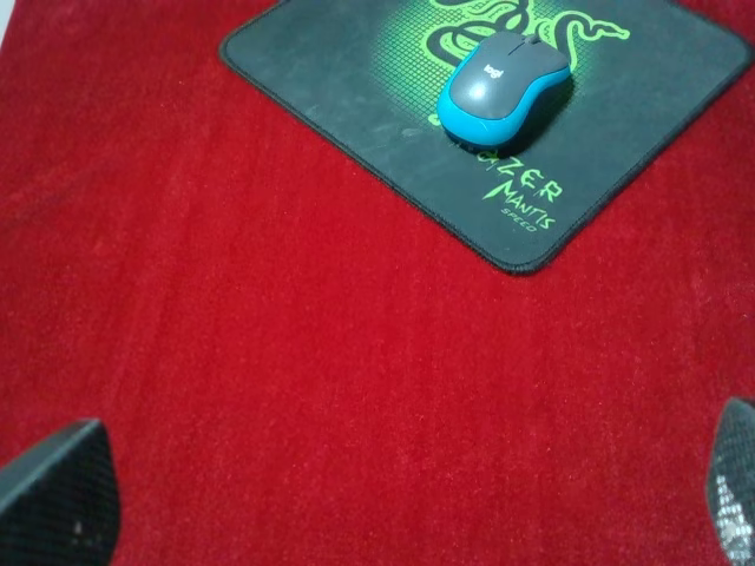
in camera coordinates (x right, y down, z forward), what is the position of the mouse? use centimetres.
Answer: 6.4, -10.4, 41.9
